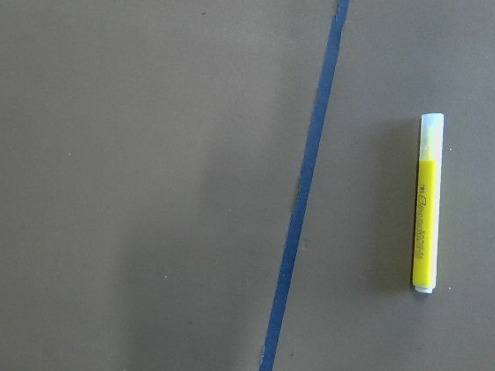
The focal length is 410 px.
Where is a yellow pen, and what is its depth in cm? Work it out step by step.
Position in the image: (427, 220)
Edges: (423, 292), (432, 114)
Apparent size = √((432 − 423)² + (292 − 114)²) = 178 px
True size ≈ 13.3 cm
Distance from the camera = focal length × true size ÷ apparent size = 410 × 13.3 ÷ 178 = 30.6 cm
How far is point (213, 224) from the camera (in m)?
0.333
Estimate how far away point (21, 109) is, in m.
0.356
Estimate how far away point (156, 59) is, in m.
0.346
